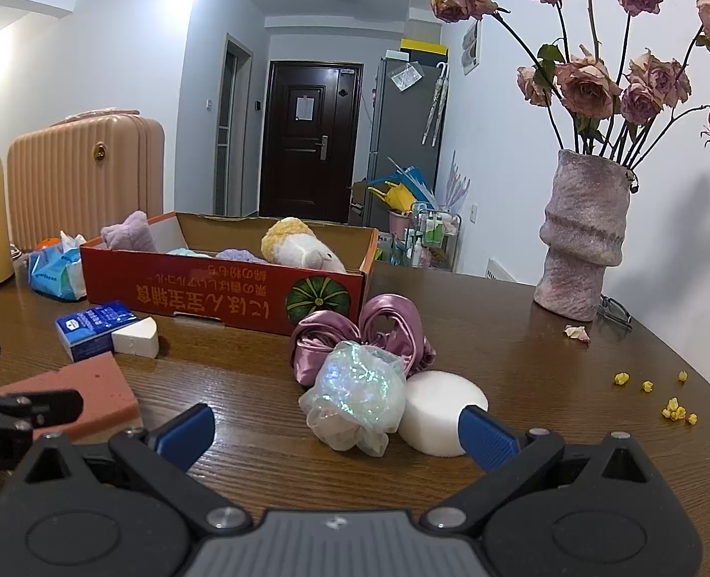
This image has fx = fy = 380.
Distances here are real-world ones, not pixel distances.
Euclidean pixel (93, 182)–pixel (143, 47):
2.68 m
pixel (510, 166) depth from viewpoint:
1.34 m
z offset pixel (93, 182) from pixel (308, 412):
0.24 m
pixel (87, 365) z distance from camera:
0.21 m
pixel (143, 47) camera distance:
2.10 m
